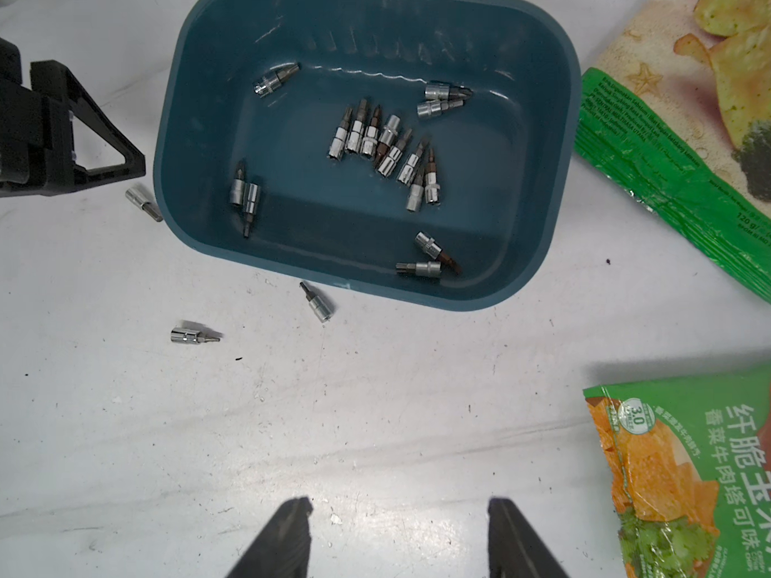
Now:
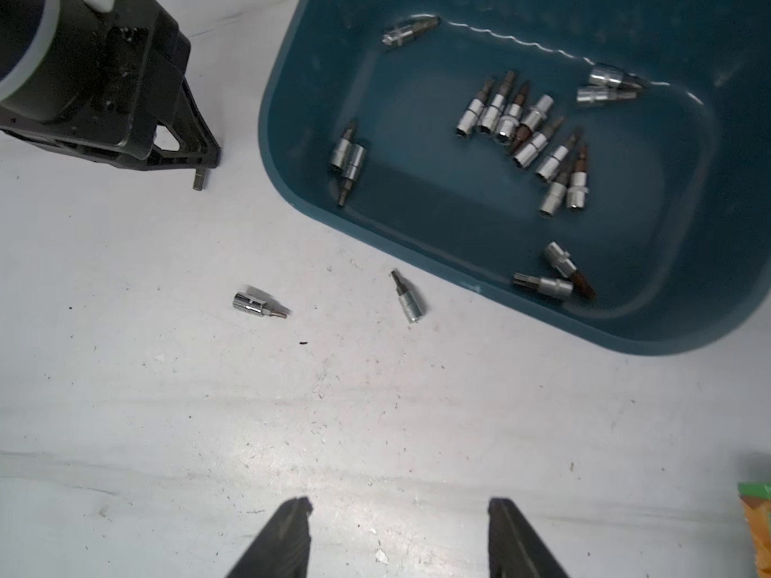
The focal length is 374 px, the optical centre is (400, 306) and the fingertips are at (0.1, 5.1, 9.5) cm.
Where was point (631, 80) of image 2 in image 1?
[457, 91]
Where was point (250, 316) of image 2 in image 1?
[189, 346]
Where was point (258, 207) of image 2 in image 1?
[176, 252]
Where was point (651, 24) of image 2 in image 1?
[455, 49]
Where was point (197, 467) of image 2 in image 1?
[168, 486]
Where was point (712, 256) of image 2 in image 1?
[530, 221]
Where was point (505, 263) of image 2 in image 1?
[388, 256]
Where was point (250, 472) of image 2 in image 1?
[214, 478]
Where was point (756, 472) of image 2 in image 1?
[601, 378]
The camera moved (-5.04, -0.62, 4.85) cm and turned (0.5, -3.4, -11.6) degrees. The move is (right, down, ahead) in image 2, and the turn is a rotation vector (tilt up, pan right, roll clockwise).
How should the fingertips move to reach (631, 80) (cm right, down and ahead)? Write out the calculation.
Match in image 1: (457, 91)
Lens distortion: small
Corrected for the turn = (457, 91) rotated by (-0.5, 3.4, 11.6) degrees = (522, 110)
Parallax in x = 522 - 631 = -109 px
Pixels from centre = 522 - 400 = 122 px
Depth = (focal length * move right - pixels from centre * move ahead) / parallax = (374 * (-5.04) - 122 * 4.85) / (-109) = (-1884.96 - 591.7) / (-109) = -2476.66 / (-109) = 22.7 cm
Right of the camera: about 14.0 cm
Down from the camera: about -12.8 cm
From the fingertips = (right, down, depth) - fingertips = (14.0, -12.8, 22.7) - (0.1, 5.1, 9.5) = (13.9, -17.9, 13.2) cm
Between the fingers? no
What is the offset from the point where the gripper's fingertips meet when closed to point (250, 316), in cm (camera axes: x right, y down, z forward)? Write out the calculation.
Match in image 1: (189, 346)
Lens distortion: small
Corrected for the turn = (189, 346) rotated by (-0.5, 3.4, 11.6) degrees = (213, 308)
Parallax in x = 213 - 250 = -37 px
Pixels from centre = 213 - 400 = -187 px
Depth = (focal length * move right - pixels from centre * move ahead) / parallax = (374 * (-5.04) - (-187) * 4.85) / (-37) = (-1884.96 - (-906.95)) / (-37) = -978.01 / (-37) = 26.4 cm
Right of the camera = (x - centre x) * depth / focal length = (250 - 400) * 26.4 / 374 = -10.6 cm
Down from the camera = (y - centre y) * depth / focal length = (316 - 306) * 26.4 / 374 = 0.7 cm
From the fingertips = (right, down, depth) - fingertips = (-10.6, 0.7, 26.4) - (0.1, 5.1, 9.5) = (-10.7, -4.4, 16.9) cm
Between the fingers? no
